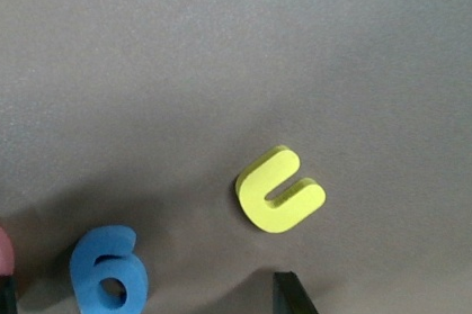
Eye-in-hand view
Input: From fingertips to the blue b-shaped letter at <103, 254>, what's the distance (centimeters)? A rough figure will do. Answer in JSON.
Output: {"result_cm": 3}
